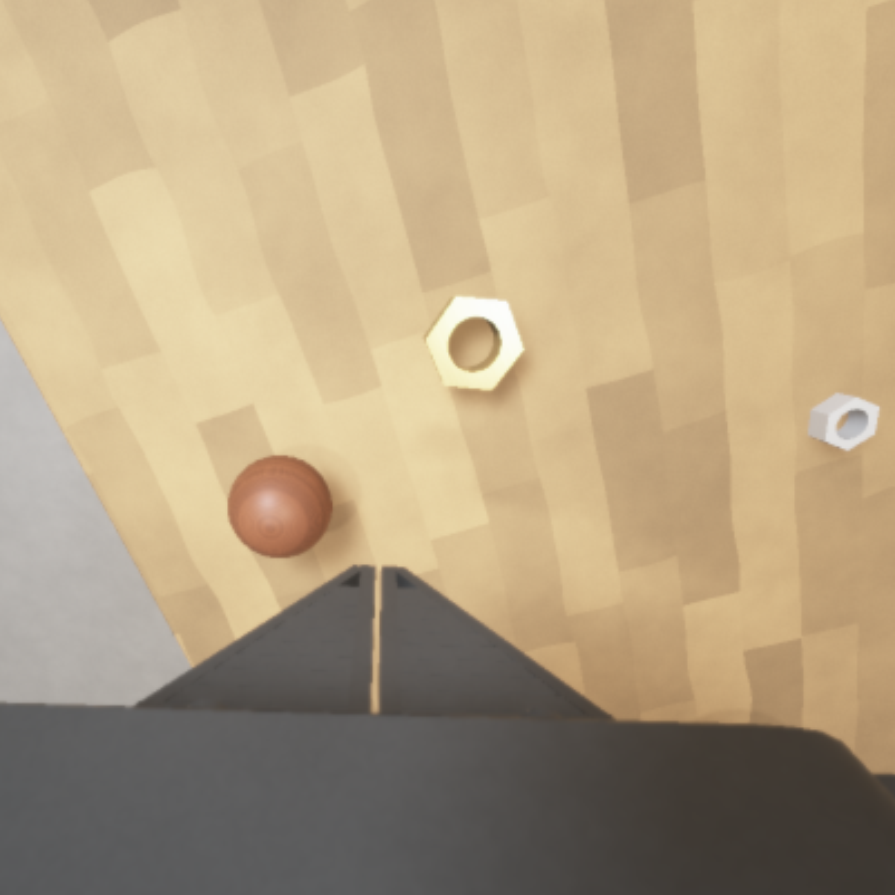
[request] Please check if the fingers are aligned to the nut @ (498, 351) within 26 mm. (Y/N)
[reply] N
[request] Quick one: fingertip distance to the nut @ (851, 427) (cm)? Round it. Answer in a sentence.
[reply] The Euclidean distance from the gripper fingertips to the nut @ (851, 427) is 23 cm.
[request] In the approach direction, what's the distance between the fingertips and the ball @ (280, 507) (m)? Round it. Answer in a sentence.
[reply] In the pointing direction, the distance still to close between the jaws and the ball @ (280, 507) is 0.09 m.
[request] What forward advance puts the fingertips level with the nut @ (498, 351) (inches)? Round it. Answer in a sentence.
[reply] Along the gripper's pointing direction, the nut @ (498, 351) lies ahead of the fingertips by 5 in.
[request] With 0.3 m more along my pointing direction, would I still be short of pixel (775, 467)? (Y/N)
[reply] N
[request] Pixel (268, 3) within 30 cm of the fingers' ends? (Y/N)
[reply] Y
